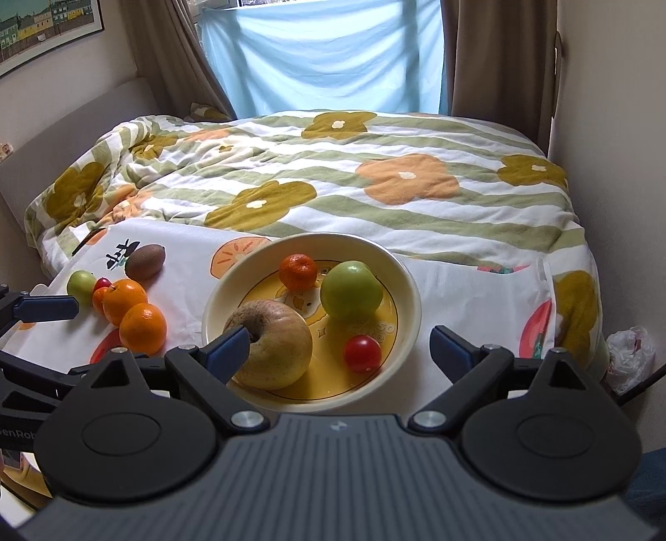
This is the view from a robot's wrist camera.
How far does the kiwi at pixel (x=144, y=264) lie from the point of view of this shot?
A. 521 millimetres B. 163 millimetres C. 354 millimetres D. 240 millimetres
C
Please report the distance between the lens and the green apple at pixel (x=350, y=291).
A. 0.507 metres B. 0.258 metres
B
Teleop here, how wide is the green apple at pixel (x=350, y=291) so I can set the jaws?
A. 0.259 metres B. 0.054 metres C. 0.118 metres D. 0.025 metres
B
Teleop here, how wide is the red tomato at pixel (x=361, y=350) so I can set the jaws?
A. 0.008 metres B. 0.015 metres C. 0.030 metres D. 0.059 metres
C
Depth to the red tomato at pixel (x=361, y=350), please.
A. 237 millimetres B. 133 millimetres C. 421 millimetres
A
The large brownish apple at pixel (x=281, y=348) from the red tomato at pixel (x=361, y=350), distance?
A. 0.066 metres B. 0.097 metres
A
